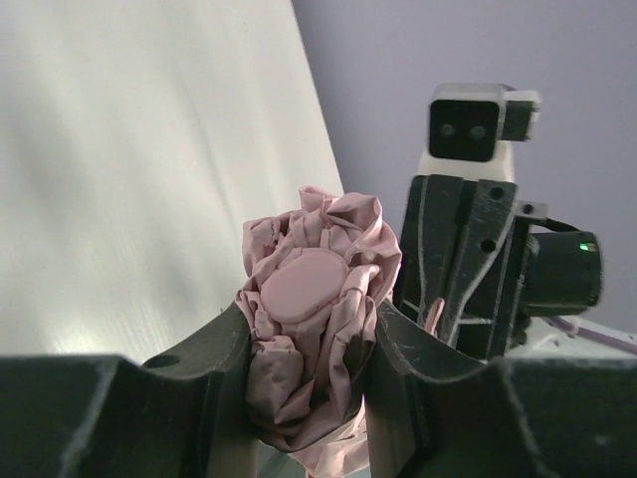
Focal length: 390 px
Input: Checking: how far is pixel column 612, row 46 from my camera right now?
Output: ~597 millimetres.
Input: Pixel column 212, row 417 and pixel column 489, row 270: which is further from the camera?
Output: Pixel column 489, row 270.
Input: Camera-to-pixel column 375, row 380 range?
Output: ~99 millimetres.
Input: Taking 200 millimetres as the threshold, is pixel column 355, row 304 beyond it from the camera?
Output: No.
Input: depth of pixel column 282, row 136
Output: ~597 millimetres.
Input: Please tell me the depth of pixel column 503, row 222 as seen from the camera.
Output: ~212 millimetres.
